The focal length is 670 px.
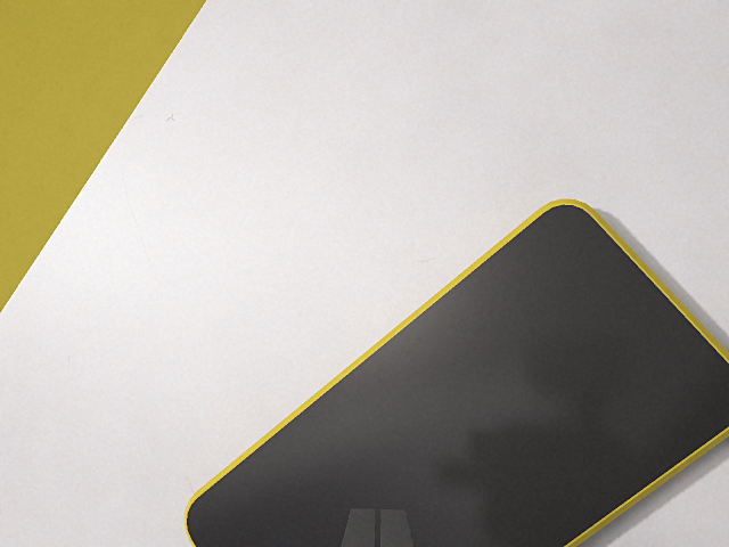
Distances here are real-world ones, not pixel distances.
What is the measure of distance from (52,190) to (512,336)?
4.678ft

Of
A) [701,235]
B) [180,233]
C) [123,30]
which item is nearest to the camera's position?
[701,235]

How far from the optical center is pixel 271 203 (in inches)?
8.24

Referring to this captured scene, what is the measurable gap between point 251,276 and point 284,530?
75 millimetres

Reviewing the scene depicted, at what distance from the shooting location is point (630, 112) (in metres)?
0.181

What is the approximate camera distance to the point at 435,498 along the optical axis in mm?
175

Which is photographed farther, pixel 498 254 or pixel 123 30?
pixel 123 30

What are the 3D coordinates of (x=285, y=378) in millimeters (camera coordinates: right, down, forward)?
(-24, 32, 201)

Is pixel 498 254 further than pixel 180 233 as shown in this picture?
No

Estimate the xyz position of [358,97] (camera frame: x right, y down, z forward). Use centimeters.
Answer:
(-0.2, -5.4, 20.5)

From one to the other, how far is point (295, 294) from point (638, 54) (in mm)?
119

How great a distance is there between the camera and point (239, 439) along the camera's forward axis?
20.2 cm

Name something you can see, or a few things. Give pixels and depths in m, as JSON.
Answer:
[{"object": "phone", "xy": [493, 407], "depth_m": 0.174}]

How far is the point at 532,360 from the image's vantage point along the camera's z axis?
173mm

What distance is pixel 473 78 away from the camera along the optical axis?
0.195 metres

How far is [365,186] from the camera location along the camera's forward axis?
0.659 feet

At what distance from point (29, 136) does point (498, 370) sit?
1513 mm

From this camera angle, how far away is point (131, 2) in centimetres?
140.7
